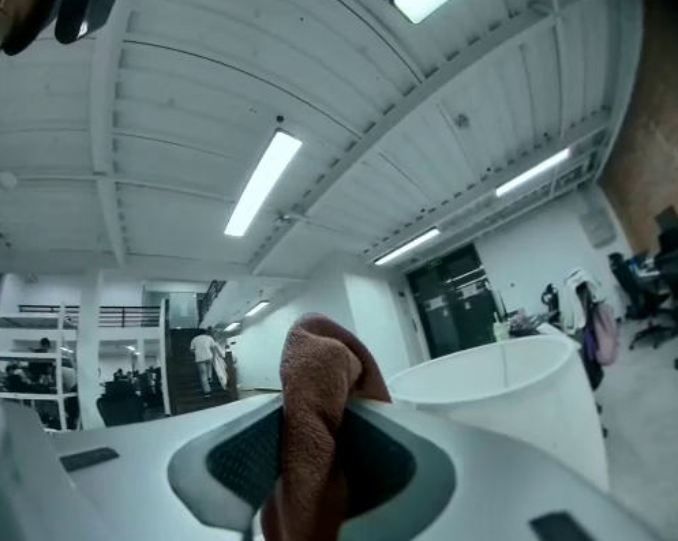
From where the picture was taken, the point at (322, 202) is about 88.8 in away.
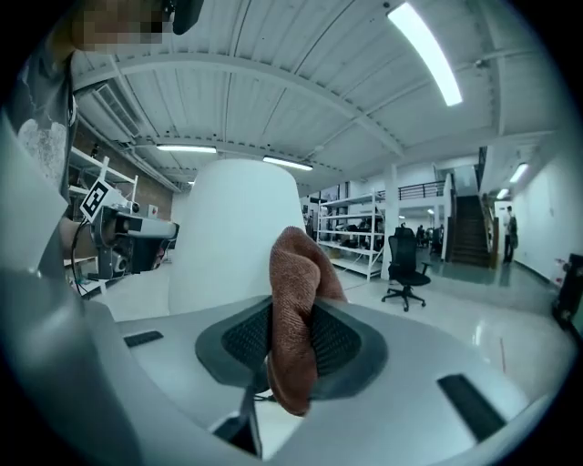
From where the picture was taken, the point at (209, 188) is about 4.9 in away.
